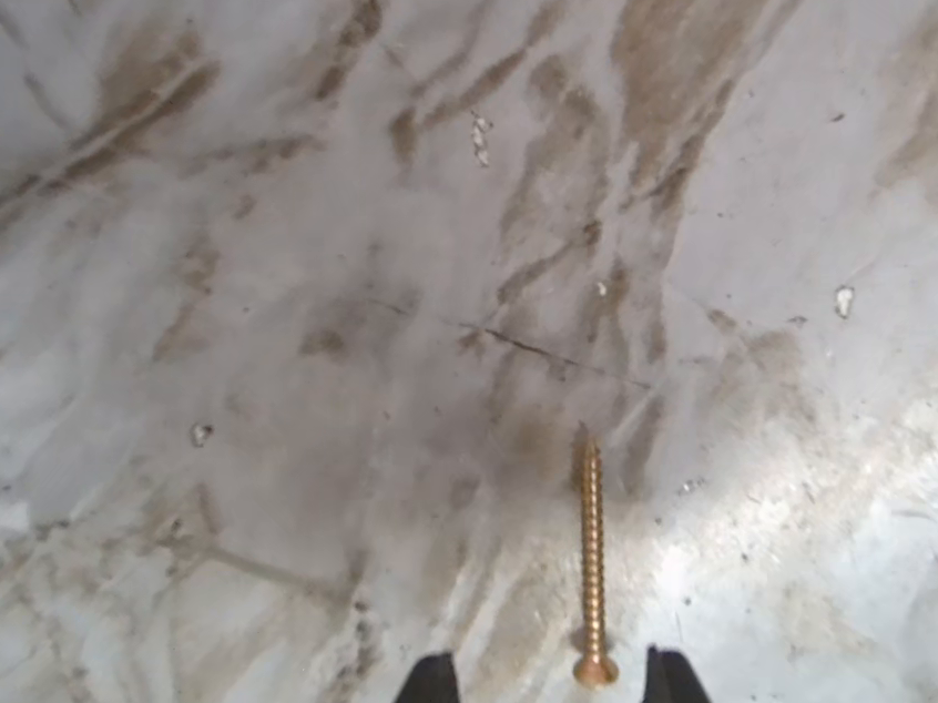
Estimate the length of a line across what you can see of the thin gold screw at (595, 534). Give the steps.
True span ≈ 3.9 cm
Edges: (595, 442), (595, 686)
Apparent span = 686 - 442 = 244 px
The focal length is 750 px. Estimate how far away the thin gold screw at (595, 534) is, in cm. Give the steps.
Depth = focal length * true span / apparent span = 750 * 3.9 / 244 = 12.0 cm
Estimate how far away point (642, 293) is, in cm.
11.4
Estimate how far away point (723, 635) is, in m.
0.126
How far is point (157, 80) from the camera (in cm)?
11.0
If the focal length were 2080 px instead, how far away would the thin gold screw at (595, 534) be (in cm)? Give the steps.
Depth = focal length * true span / apparent span = 2080 * 3.9 / 244 = 33.2 cm
